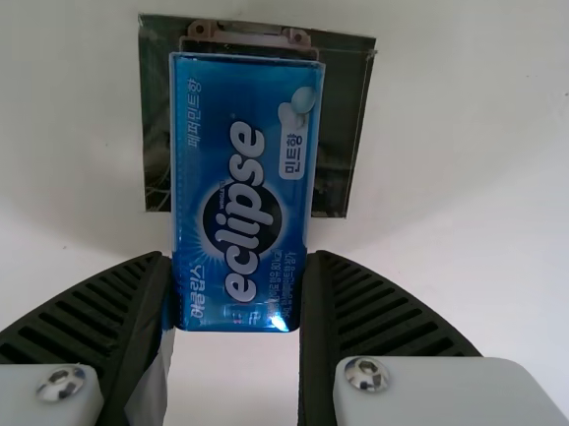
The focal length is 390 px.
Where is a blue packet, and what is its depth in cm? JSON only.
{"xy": [245, 111], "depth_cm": 9.5}
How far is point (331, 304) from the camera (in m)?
0.096
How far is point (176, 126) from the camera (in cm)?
9.6
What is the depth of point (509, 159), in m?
0.135
